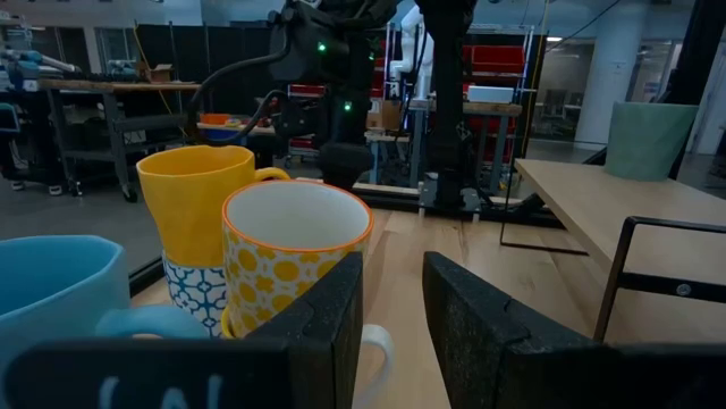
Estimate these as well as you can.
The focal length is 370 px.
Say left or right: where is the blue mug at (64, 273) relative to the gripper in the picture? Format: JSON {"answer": "left"}
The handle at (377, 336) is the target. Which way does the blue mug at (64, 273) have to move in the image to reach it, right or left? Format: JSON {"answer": "right"}
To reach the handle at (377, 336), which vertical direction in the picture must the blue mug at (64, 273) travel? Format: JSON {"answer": "down"}
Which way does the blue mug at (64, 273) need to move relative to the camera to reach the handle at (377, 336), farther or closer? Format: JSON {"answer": "farther"}
